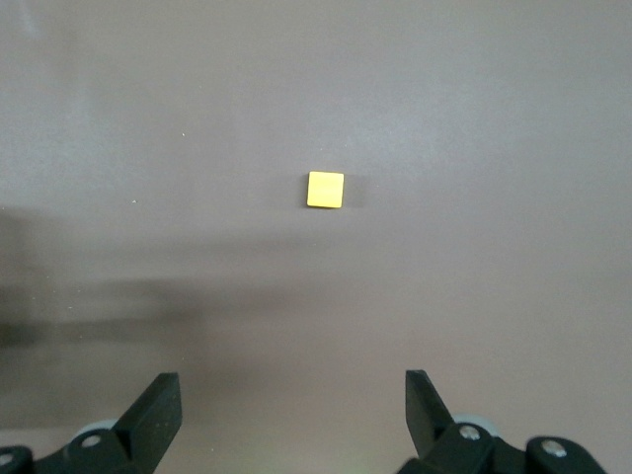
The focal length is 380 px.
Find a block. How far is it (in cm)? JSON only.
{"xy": [326, 187], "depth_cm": 55.8}
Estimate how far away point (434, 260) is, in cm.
61.4
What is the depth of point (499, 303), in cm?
62.2
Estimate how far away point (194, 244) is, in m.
0.62
